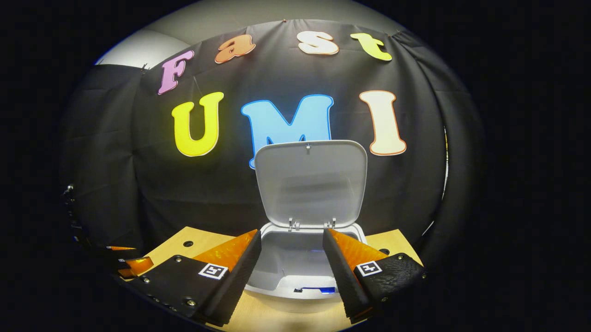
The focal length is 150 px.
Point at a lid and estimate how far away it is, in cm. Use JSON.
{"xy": [310, 171], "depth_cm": 25.6}
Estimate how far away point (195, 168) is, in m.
0.560
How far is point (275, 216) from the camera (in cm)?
30.8
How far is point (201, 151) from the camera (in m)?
0.517
